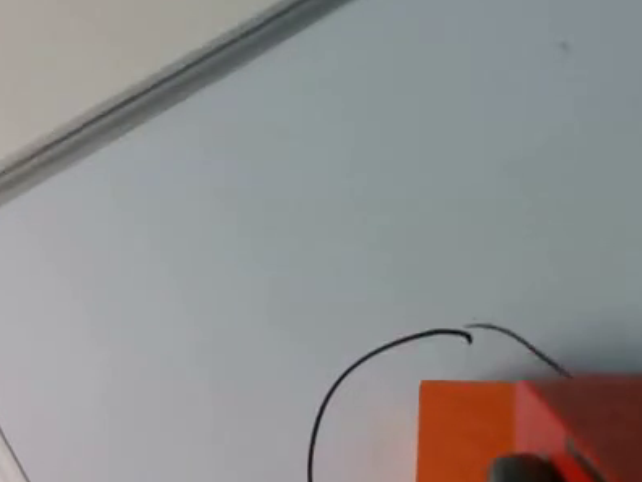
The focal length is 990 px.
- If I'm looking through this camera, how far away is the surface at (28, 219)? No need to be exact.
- 391 mm.
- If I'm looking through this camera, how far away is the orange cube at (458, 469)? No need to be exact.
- 280 mm.
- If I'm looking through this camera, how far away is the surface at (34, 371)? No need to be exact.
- 367 mm.
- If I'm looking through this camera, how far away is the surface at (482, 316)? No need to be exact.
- 354 mm.
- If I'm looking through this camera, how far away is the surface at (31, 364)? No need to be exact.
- 368 mm.
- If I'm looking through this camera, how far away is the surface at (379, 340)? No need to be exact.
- 355 mm.
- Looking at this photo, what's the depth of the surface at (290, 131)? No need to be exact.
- 394 mm.
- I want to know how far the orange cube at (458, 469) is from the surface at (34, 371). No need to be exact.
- 167 mm.
